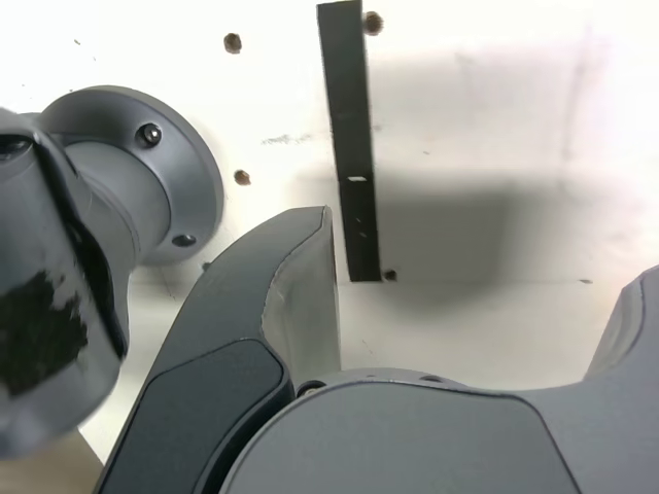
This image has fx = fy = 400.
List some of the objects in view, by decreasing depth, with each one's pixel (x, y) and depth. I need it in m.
- black strip: [340, 24]; 0.174 m
- black strip: [55, 164]; 0.137 m

